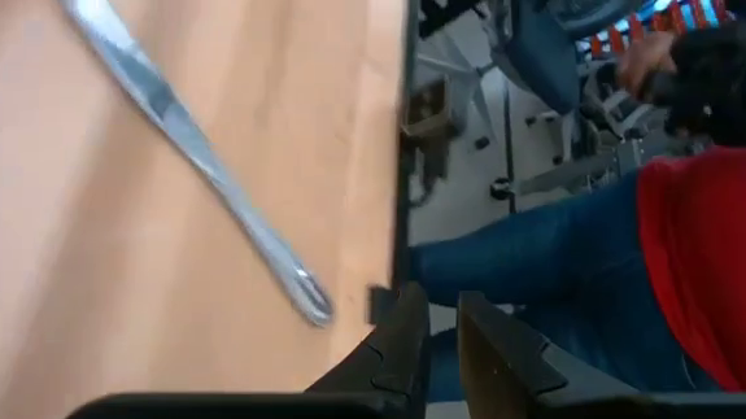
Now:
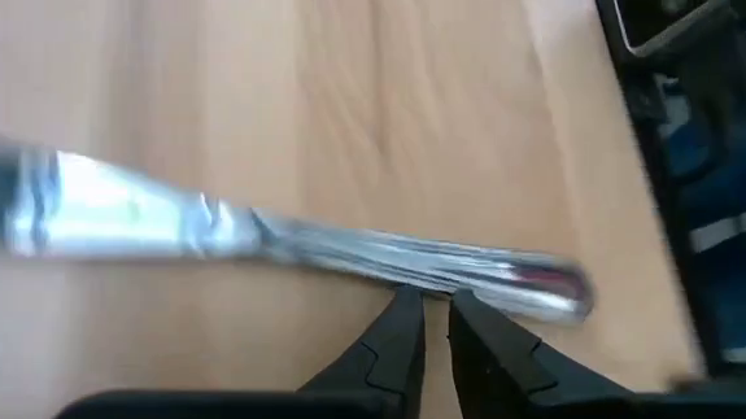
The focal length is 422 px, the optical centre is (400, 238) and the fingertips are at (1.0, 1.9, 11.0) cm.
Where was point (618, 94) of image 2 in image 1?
[395, 149]
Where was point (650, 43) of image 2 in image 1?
[412, 126]
